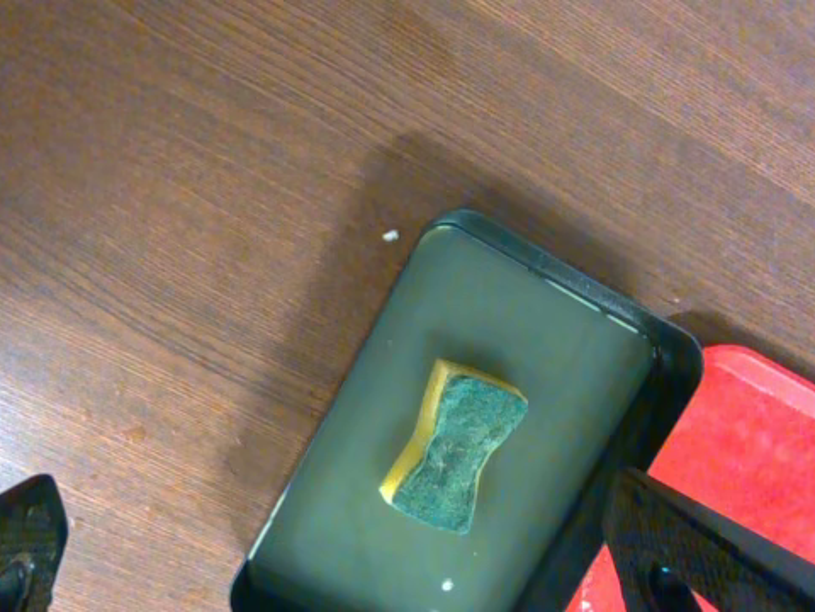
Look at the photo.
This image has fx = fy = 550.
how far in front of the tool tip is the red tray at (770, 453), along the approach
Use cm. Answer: 21.9 cm.
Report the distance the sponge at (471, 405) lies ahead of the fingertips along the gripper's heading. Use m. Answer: 0.194 m.
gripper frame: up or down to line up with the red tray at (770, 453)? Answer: Down.
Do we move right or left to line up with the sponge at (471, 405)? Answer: Right.
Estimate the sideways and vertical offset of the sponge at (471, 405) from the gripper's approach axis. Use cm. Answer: Right 7.7 cm, down 12.2 cm.
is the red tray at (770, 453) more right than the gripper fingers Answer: Yes.
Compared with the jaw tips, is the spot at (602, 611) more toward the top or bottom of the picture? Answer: Bottom.
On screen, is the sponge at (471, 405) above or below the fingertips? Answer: Above.
